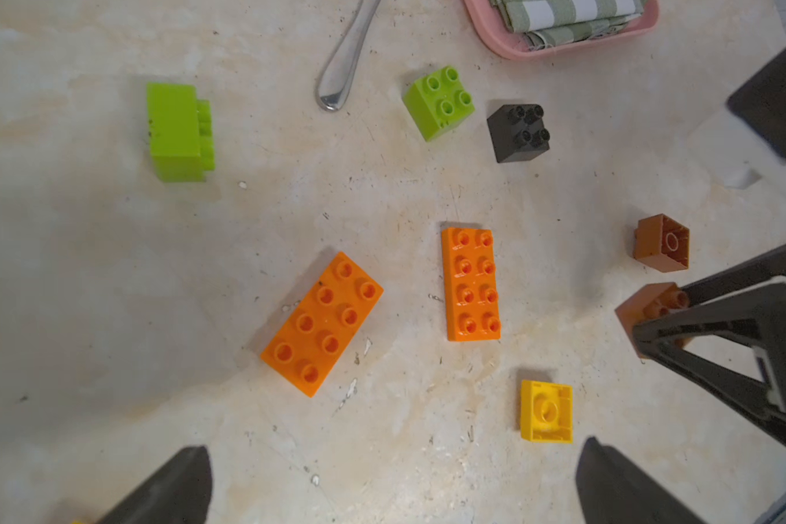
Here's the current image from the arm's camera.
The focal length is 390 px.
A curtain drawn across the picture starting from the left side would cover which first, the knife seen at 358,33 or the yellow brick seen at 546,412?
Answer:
the knife
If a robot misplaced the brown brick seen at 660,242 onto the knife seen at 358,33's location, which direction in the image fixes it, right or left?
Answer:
right
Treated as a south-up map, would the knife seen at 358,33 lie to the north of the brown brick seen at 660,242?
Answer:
no
